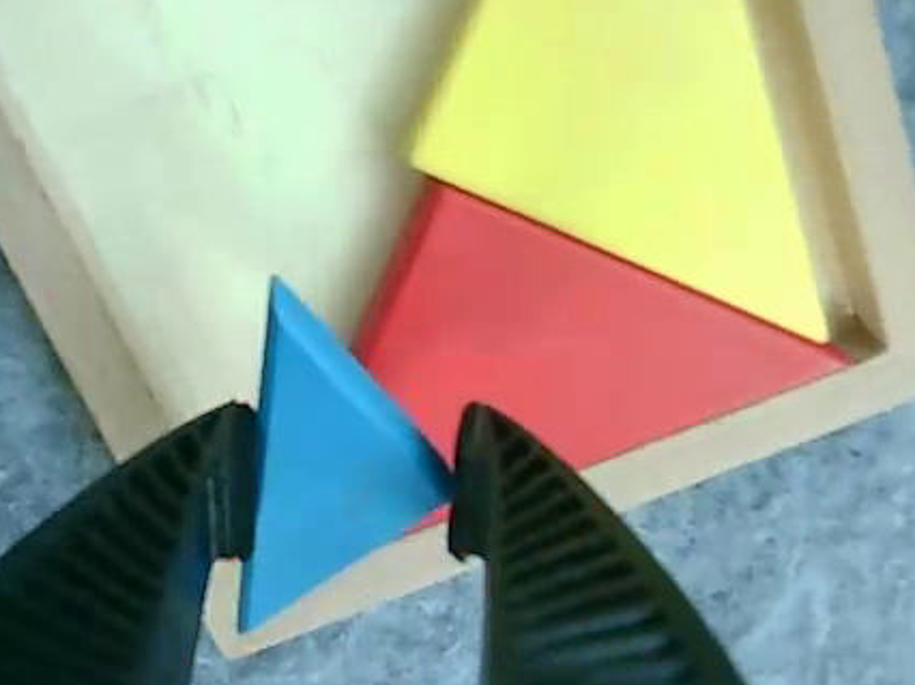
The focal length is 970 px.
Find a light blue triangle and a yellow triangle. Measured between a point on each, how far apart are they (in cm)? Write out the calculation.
Light blue triangle: at (323, 479), depth ≈ 11.2 cm
Yellow triangle: at (623, 61), depth ≈ 12.7 cm
Gap across the image ≈ 6.5 cm
Depth gap = 12.7 - 11.2 = 1.5 cm
Straight-line distance = √(gap across the image² + depth gap²) = √(6.5² + 1.5²) = 6.7 cm
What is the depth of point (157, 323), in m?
0.14
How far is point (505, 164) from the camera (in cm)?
12.9
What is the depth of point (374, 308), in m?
0.14
